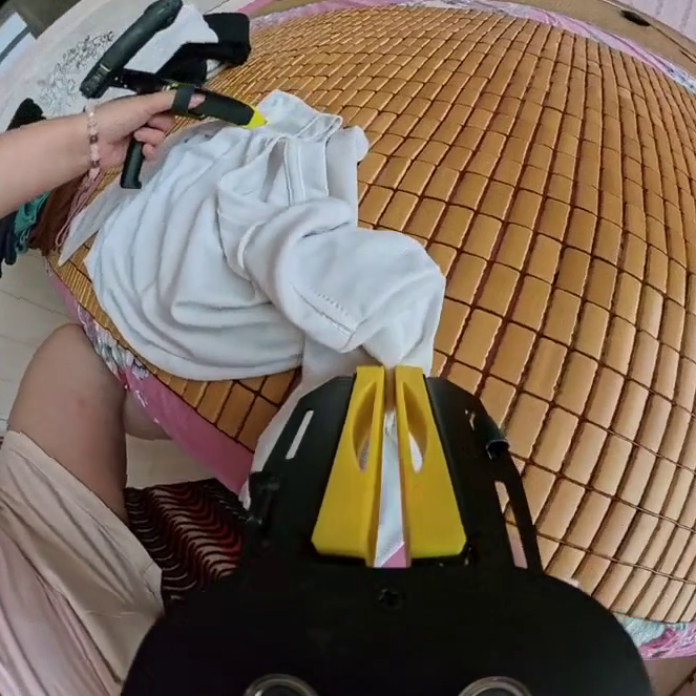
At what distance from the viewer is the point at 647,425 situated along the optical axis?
15.5 centimetres

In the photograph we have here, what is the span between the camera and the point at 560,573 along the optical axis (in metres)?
0.15

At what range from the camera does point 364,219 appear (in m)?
0.27

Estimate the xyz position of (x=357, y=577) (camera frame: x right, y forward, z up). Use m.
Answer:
(0.000, 0.045, -0.043)

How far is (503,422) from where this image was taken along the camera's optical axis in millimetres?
194

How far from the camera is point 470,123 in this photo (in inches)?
10.47

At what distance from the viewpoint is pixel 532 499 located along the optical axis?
0.17 meters

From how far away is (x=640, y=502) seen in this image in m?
0.14

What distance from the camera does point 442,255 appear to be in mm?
238

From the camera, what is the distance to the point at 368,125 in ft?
1.01

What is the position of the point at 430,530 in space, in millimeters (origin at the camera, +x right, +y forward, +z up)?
(18, 56, -41)
